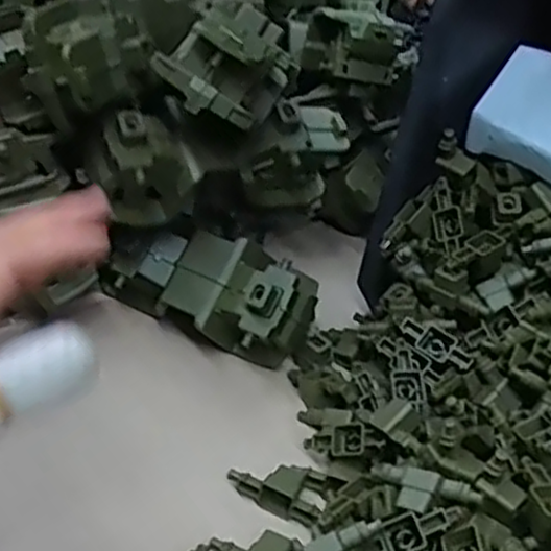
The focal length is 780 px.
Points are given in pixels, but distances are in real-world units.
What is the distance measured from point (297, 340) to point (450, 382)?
11.5cm

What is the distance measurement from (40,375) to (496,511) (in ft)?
0.890

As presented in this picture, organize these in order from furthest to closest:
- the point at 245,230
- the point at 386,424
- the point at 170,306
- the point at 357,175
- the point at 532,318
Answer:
the point at 357,175 > the point at 245,230 > the point at 170,306 > the point at 532,318 > the point at 386,424

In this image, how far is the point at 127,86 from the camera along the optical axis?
0.518 meters

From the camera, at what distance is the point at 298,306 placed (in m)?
0.557

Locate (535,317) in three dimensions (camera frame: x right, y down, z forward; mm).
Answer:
(172, 28, 521)

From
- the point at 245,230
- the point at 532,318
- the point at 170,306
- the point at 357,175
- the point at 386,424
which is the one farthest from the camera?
the point at 357,175

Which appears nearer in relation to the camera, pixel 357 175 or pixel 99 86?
pixel 99 86

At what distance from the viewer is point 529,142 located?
54.6cm

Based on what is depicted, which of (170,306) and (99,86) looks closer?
(99,86)

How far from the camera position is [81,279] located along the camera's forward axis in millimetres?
570

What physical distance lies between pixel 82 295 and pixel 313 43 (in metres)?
0.285

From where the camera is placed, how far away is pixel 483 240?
1.838 ft

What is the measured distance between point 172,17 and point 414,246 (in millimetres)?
243

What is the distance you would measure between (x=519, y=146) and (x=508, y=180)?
0.028 metres

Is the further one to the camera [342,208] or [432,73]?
[342,208]

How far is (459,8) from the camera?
20.07 inches

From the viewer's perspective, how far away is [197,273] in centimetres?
57.7

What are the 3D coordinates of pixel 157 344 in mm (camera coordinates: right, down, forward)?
(-92, 54, 602)

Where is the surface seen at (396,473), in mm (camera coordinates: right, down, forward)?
(69, 113, 445)

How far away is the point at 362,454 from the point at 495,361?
0.112 m

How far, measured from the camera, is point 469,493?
0.420m

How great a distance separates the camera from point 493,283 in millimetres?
559
